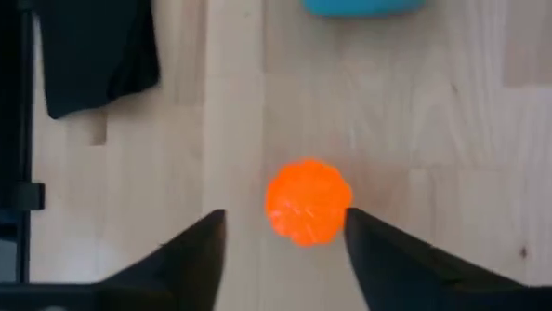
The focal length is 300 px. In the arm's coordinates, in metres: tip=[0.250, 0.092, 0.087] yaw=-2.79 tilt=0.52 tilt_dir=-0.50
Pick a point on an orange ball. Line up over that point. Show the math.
Orange ball: pixel (308, 202)
Going straight down, the gripper lands at: (314, 205)
Gap right in the image ≈ -0.002 m
Gap up in the image ≈ 0.002 m
Image right, in the arm's axes = (cos(yaw), sin(yaw)) = (cos(-2.79), sin(-2.79)) = (-0.939, -0.344)
Image up, in the arm's axes = (-sin(yaw), cos(yaw)) = (0.344, -0.939)
Move = gap right * image right + gap up * image up = -0.002 * (-0.939, -0.344) + 0.002 * (0.344, -0.939) = (0.003, -0.001) m
Goal = tip + move = (0.250, 0.092) + (0.003, -0.001) = (0.253, 0.091) m
Distance to move = sqrt(0.003^2 + (-0.001)^2) = 0.003 m
Lined up already (within 0.02 m)? 0.003 < 0.02, so yes
